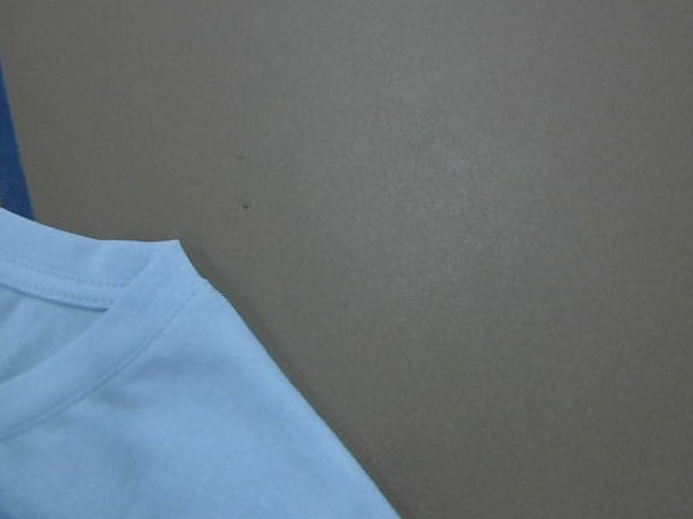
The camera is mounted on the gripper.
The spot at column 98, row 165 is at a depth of 25 cm.
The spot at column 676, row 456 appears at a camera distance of 19 cm.
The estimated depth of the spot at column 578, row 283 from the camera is 21 cm.
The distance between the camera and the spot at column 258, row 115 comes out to 25 cm.
